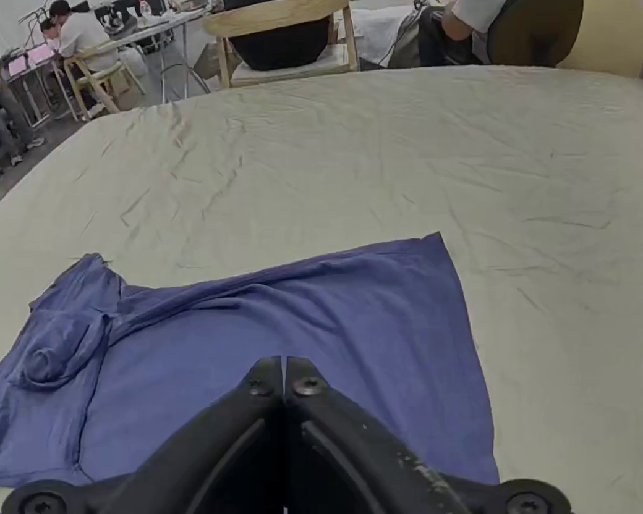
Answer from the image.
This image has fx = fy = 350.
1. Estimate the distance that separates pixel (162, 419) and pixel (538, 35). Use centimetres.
139 cm
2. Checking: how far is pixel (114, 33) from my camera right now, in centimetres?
124 cm
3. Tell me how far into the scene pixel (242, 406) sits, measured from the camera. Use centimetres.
8 cm
